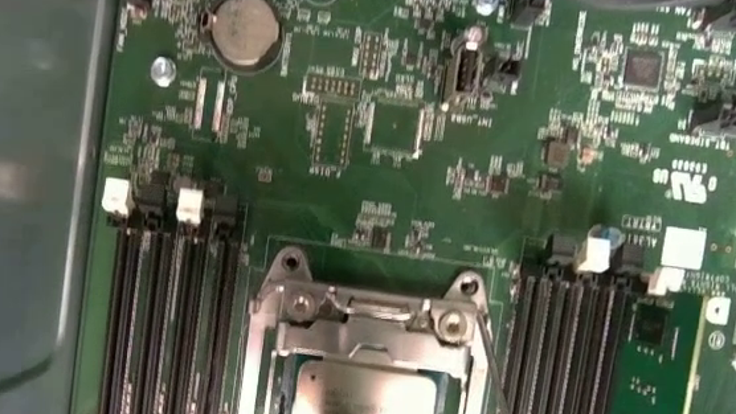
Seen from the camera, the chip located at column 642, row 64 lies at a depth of 161 mm.
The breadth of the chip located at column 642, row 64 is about 12 mm.
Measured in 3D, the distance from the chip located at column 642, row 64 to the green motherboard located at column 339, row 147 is 98 mm.
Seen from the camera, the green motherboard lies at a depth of 161 mm.
